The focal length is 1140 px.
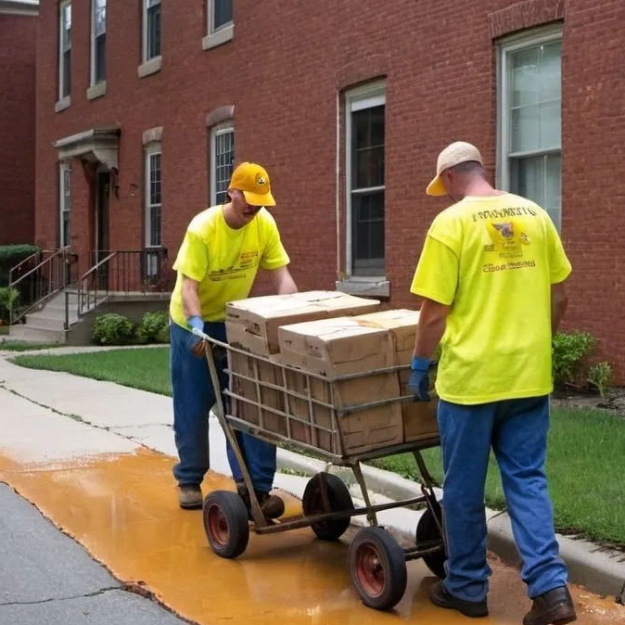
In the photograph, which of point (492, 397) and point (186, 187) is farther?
point (186, 187)

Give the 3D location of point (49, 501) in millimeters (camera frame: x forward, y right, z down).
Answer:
(7346, -1690, 1213)

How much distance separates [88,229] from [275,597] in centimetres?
1932

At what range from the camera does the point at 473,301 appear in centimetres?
480

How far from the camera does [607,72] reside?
10465 mm

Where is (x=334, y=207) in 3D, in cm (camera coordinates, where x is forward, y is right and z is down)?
(1499, 29, -139)

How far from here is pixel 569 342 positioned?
1056cm

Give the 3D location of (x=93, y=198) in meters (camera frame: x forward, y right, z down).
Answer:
(23.75, -4.59, -2.38)

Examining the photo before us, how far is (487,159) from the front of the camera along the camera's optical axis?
39.2 ft

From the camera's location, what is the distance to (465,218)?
15.7 ft

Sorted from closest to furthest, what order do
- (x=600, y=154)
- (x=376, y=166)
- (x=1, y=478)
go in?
(x=1, y=478) < (x=600, y=154) < (x=376, y=166)

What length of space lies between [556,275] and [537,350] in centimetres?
41

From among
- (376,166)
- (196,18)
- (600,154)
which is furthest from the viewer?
(196,18)

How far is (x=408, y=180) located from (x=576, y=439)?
5.83m

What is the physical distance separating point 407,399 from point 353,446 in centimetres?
33

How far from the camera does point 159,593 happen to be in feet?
17.4

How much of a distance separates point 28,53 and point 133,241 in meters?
11.3

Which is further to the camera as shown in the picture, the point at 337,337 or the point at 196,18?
the point at 196,18

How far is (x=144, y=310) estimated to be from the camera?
2007 centimetres

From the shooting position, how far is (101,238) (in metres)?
23.6

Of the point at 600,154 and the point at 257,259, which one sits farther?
the point at 600,154

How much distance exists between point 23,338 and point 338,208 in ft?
27.2

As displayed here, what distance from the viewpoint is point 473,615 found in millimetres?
4904
